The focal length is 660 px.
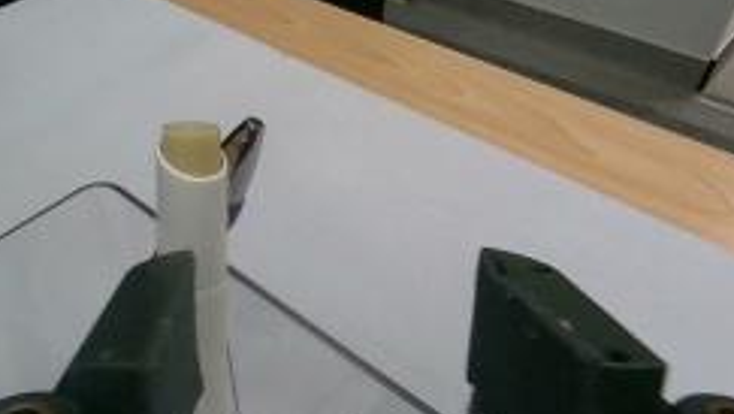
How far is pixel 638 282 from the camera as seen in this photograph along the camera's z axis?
280mm

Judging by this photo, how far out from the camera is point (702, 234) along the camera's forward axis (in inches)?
13.16

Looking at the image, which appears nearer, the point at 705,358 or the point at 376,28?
the point at 705,358

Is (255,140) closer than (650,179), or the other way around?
(255,140)

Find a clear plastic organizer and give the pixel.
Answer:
(1, 270)

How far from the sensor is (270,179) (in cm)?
31.7

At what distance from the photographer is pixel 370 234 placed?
0.294 meters

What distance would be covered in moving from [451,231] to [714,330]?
10.6 cm

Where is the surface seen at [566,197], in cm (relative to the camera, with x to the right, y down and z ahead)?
(9.0, -0.3, 31.7)

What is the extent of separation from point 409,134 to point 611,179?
0.353ft

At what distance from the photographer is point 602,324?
0.081m

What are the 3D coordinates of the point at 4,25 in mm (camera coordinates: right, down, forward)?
(-245, -124, 426)

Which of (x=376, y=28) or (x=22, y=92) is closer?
(x=22, y=92)

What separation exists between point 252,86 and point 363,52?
4.00 inches

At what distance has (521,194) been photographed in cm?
31.7

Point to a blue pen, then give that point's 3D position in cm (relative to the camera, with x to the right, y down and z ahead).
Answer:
(243, 149), at (-1.9, -0.9, 9.8)

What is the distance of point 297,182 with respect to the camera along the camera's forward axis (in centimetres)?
31.7

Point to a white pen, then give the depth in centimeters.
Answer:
[188,228], 9.5 centimeters

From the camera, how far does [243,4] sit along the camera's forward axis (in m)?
0.502

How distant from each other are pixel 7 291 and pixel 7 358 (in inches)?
0.75
